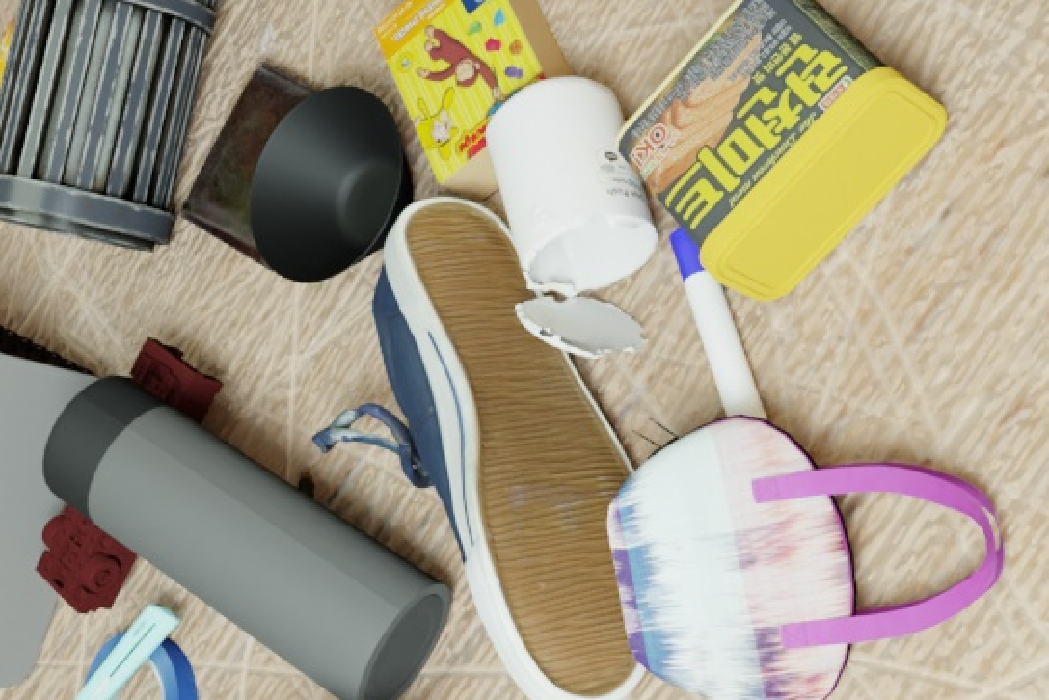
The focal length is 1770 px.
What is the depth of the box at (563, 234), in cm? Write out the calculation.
Endpoints: (554, 76), (604, 356)
Physical size: about 15.2 cm
Size in the image = sqrt((604 - 554)^2 + (356 - 76)^2) = 284 px
Depth = focal length * physical size / size in the image = 1770 * 15.2 / 284 = 94.7 cm
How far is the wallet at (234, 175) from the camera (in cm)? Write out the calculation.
Endpoints: (299, 77), (218, 239)
Physical size: about 11.9 cm
Size in the image = sqrt((299 - 218)^2 + (239 - 77)^2) = 181 px
Depth = focal length * physical size / size in the image = 1770 * 11.9 / 181 = 116.4 cm
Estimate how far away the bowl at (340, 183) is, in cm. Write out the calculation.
Endpoints: (330, 86), (330, 277)
Physical size: about 11.7 cm
Size in the image = 277 - 86 = 191 px
Depth = focal length * physical size / size in the image = 1770 * 11.7 / 191 = 108.4 cm
